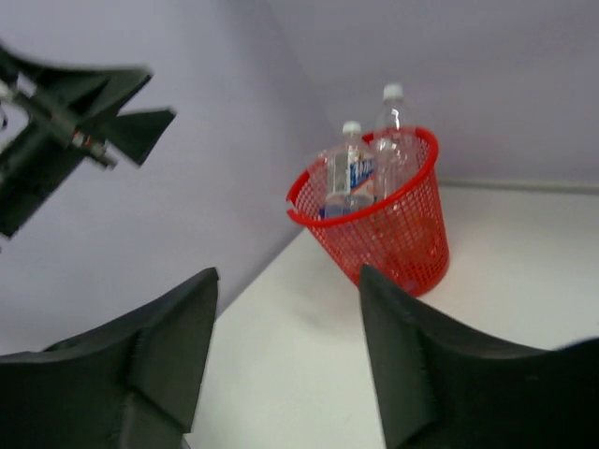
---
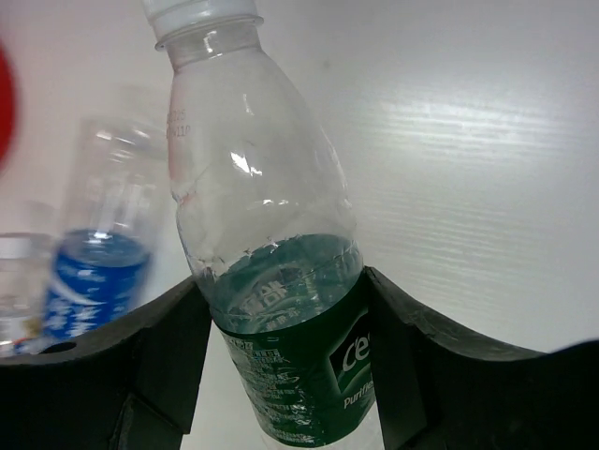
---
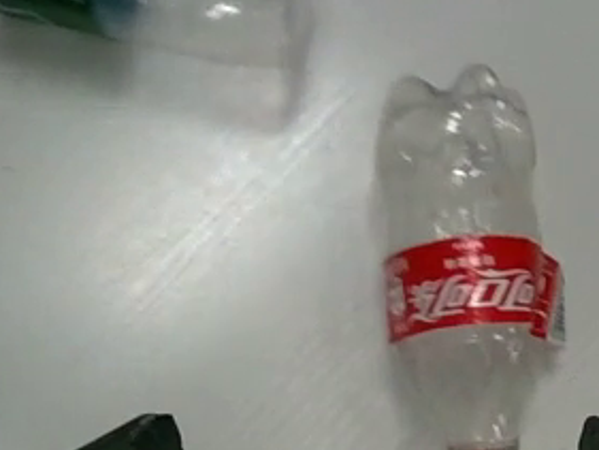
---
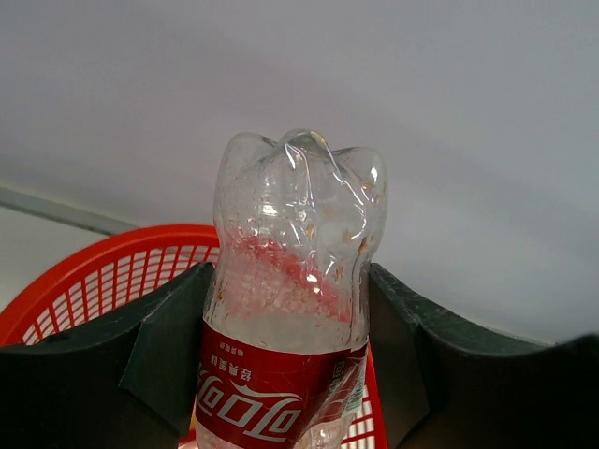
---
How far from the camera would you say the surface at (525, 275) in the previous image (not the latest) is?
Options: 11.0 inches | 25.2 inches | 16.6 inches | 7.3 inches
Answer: 11.0 inches
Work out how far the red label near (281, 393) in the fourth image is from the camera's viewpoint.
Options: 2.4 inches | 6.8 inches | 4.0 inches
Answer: 4.0 inches
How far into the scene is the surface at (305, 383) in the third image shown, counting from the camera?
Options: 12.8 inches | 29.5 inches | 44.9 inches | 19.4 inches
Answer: 12.8 inches
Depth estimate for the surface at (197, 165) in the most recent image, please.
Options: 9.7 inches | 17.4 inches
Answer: 17.4 inches
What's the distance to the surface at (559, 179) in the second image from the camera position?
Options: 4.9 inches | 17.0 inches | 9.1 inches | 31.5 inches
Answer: 9.1 inches
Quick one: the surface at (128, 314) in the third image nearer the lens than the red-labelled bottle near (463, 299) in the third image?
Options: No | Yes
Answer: No
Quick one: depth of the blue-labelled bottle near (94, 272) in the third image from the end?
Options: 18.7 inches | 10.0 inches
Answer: 10.0 inches
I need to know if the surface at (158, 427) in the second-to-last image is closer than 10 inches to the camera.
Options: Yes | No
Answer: Yes
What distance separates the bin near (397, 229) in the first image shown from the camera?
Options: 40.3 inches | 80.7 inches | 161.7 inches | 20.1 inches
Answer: 20.1 inches
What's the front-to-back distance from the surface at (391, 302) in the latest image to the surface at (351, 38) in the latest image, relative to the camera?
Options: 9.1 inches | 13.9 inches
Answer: 9.1 inches
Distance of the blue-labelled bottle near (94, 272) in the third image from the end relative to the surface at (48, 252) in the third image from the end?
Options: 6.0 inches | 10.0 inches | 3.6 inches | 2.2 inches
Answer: 3.6 inches
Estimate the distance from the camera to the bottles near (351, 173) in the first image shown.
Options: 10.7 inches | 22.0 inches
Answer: 22.0 inches
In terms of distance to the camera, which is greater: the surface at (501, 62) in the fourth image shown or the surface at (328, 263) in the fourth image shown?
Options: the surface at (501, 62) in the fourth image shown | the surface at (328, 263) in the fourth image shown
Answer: the surface at (501, 62) in the fourth image shown
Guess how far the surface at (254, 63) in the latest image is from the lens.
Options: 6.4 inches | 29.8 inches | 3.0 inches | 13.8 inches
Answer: 13.8 inches
